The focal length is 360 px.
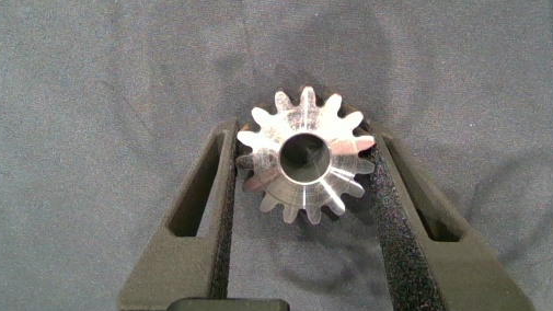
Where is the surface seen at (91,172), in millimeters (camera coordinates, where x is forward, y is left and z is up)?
(134, 70, -6)

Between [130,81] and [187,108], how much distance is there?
0.074 ft

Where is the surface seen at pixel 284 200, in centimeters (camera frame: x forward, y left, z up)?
(11.6, -0.2, -1.5)

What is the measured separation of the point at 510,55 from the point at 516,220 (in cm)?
6.2

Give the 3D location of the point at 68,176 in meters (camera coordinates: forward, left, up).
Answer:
(0.134, 0.080, -0.008)

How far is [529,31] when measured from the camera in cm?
12.0

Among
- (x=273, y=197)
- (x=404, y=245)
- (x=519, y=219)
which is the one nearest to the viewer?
(x=404, y=245)

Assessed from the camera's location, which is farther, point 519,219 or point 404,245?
point 519,219

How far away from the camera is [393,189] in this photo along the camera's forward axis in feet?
0.30

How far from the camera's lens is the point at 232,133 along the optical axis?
0.11 meters

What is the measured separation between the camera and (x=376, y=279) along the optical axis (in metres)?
0.14

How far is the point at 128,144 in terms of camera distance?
13.1 cm

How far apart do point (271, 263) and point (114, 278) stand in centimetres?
6.4

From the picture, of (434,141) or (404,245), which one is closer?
(404,245)

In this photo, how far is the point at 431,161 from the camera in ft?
0.43

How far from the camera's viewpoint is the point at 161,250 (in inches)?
2.82

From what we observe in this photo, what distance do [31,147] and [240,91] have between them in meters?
0.08

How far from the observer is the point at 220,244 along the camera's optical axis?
7.6 cm

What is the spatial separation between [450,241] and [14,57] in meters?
0.15

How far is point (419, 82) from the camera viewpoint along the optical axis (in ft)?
0.41

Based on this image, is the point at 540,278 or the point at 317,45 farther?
the point at 540,278

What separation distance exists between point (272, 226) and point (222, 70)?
61 mm

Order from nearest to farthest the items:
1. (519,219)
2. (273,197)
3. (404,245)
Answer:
(404,245) < (273,197) < (519,219)
